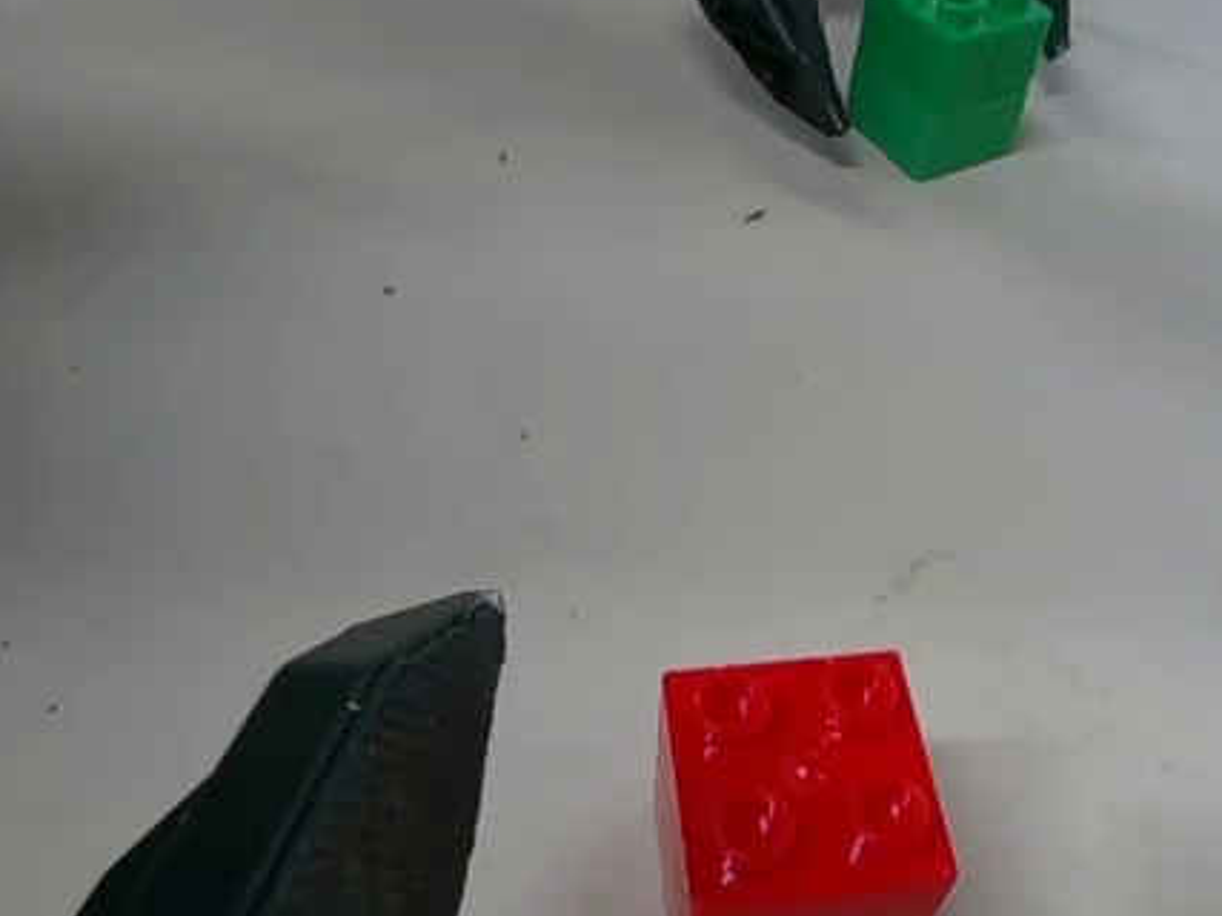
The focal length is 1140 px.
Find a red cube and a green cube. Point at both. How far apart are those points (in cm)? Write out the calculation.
Red cube: pixel (805, 820), depth ≈ 12.7 cm
Green cube: pixel (945, 70), depth ≈ 25.5 cm
Gap across the image ≈ 13.7 cm
Depth gap = 25.5 - 12.7 = 12.8 cm
Total distance = √(gap across the image² + depth gap²) = √(13.7² + 12.8²) = 18.7 cm
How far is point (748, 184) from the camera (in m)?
0.267
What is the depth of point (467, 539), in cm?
19.1
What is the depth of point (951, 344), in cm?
24.1
